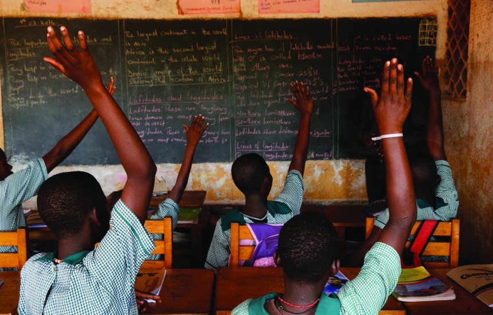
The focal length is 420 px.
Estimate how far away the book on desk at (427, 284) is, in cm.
156.7
